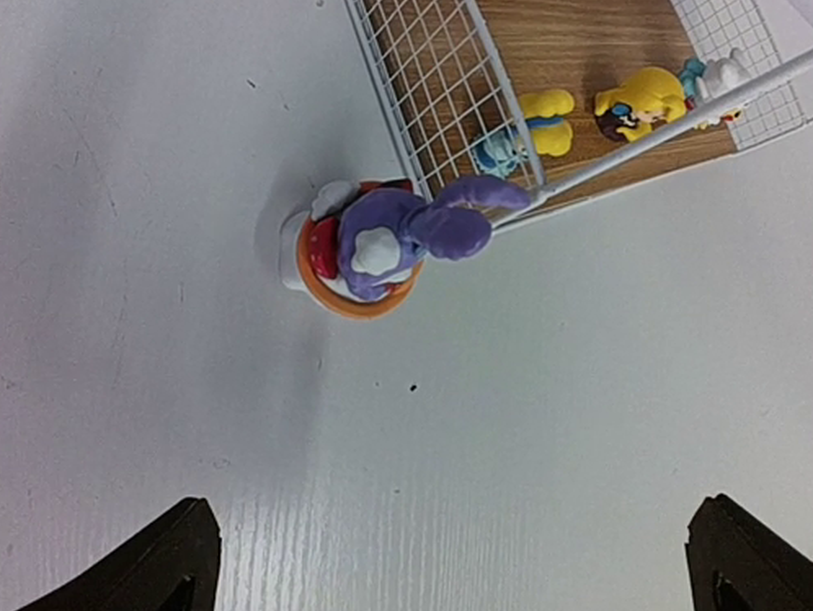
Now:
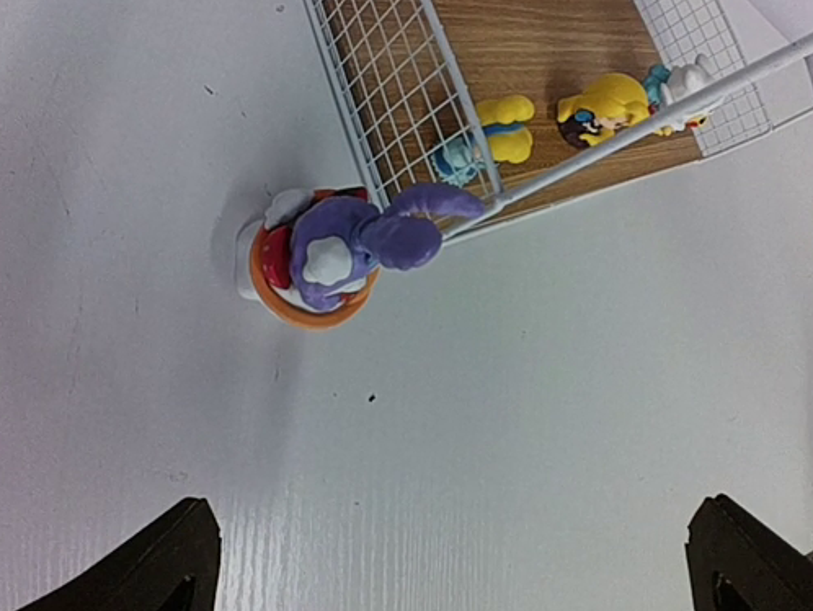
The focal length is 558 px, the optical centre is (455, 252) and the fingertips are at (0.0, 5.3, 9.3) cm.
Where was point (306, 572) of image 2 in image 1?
[345, 559]
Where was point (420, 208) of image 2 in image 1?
[468, 199]
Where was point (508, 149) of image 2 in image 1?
[548, 142]
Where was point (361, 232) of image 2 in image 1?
[410, 223]
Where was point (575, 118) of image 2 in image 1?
[612, 111]
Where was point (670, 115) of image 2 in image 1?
[707, 111]
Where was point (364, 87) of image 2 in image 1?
[406, 80]
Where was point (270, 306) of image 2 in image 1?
[316, 295]
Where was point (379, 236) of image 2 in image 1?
[429, 226]
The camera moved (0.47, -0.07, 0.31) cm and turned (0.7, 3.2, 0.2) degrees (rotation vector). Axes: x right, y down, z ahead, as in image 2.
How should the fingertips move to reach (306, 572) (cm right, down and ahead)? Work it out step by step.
In image 1: (345, 559)
Lens distortion: too large to triangulate
Depth ≈ 20.0 cm
Right of the camera ≈ -6.2 cm
Down from the camera ≈ 13.3 cm
From the fingertips = (right, down, depth) - fingertips = (-6.2, 13.3, 20.0) - (0.0, 5.3, 9.3) = (-6.2, 8.0, 10.7) cm
Between the fingers? no
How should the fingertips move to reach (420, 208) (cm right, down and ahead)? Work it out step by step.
In image 1: (468, 199)
Lens distortion: small
With the camera's turn undone = (468, 199) rotated by (-0.7, -3.2, -0.2) degrees = (437, 206)
Shift in x = 437 - 420 = 17 px
Pixels from centre = 437 - 455 = -18 px
Depth = (focal length · move right - pixels from centre · move ahead) / shift = (558 · 0.47 - (-18) · 0.31) / 17 = (262.26 - (-5.58)) / 17 = 267.84 / 17 = 15.8 cm
Right of the camera = (x - centre x) · depth / focal length = (420 - 455) · 15.8 / 558 = -1.0 cm
Down from the camera = (y - centre y) · depth / focal length = (208 - 252) · 15.8 / 558 = -1.2 cm
From the fingertips = (right, down, depth) - fingertips = (-1.0, -1.2, 15.8) - (0.0, 5.3, 9.3) = (-1.0, -6.5, 6.5) cm
Between the fingers? no
